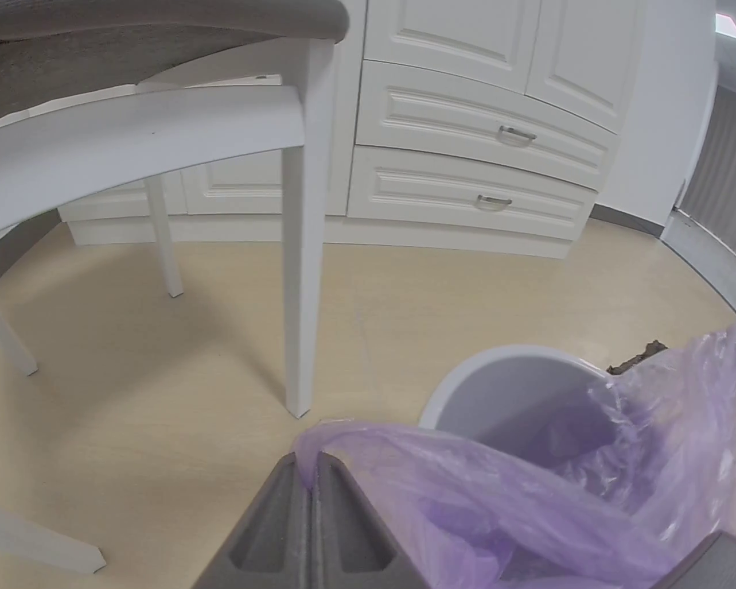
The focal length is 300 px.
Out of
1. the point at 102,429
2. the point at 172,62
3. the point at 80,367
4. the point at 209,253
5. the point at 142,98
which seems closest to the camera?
the point at 142,98

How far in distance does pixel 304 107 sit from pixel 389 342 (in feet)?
1.43

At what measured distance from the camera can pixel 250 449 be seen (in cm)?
33.8

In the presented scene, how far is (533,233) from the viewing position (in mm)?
886

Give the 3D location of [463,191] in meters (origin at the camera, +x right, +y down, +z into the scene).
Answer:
(0.255, -0.266, 0.758)

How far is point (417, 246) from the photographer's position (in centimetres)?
85.7

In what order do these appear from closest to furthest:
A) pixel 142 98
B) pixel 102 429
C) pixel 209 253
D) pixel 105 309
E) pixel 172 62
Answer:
pixel 142 98 → pixel 172 62 → pixel 102 429 → pixel 105 309 → pixel 209 253

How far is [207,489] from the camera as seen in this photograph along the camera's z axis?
0.925ft

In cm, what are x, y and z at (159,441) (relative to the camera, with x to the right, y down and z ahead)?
(-27.2, 20.0, 30.8)

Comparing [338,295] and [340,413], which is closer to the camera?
[340,413]

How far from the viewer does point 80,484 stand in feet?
0.73

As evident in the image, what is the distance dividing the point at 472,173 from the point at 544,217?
1.018 feet

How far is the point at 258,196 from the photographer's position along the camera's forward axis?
0.66m

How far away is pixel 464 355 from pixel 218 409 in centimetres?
43.4

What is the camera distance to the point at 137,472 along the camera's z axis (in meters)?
0.27

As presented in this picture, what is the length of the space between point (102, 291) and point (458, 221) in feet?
3.00

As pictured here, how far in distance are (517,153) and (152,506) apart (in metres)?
1.00

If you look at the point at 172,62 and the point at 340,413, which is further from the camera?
the point at 340,413

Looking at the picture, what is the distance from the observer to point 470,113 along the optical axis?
24.60 inches

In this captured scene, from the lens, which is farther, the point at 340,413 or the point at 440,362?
the point at 440,362

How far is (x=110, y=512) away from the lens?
0.22 m

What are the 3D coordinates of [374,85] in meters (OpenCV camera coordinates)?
(0.029, -0.435, 0.555)

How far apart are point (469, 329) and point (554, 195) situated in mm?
537
